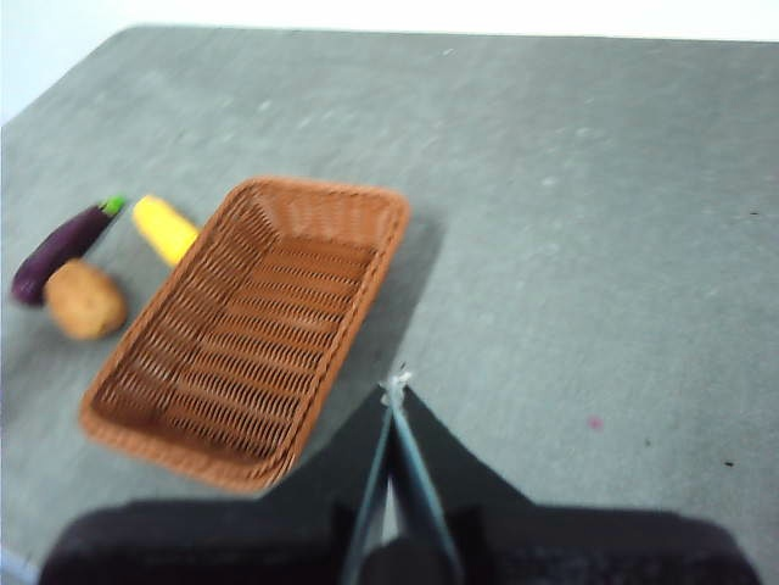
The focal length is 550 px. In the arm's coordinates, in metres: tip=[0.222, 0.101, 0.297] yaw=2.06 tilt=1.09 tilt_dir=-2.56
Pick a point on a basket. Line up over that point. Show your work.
Basket: pixel (212, 389)
Where the gripper would land: below the image
Gap right in the image: about -0.206 m
Gap up in the image: about 0.177 m
Image right, in the arm's axes = (cos(yaw), sin(yaw)) = (cos(2.06), sin(2.06)) = (-0.470, 0.883)
Image up, in the arm's axes = (-sin(yaw), cos(yaw)) = (-0.883, -0.470)
Move = gap right * image right + gap up * image up = -0.206 * (-0.470, 0.883) + 0.177 * (-0.883, -0.470) = (-0.059, -0.265) m
Goal = tip + move = (0.222, 0.101) + (-0.059, -0.265) = (0.163, -0.164) m
Length of the move = sqrt((-0.059)^2 + (-0.265)^2) = 0.271 m
Lined up before moving (within 0.02 m)? 0.271 >= 0.02, so no
